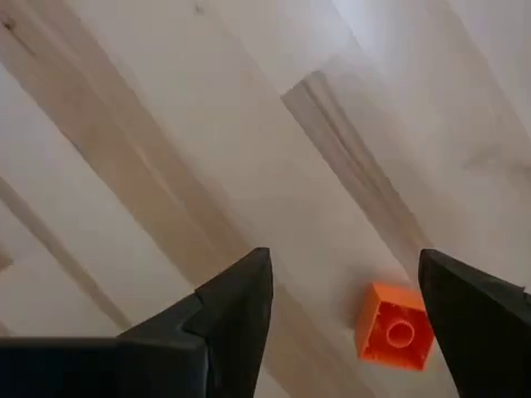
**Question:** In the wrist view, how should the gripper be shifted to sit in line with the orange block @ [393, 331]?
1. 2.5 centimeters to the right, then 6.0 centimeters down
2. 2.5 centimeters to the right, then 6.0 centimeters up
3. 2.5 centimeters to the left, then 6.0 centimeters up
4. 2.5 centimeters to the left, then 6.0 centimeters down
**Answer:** 1

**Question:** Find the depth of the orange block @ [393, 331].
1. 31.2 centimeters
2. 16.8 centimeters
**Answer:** 2

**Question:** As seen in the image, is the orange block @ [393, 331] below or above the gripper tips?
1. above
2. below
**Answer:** 2

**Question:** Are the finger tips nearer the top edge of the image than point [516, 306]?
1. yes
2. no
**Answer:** 1

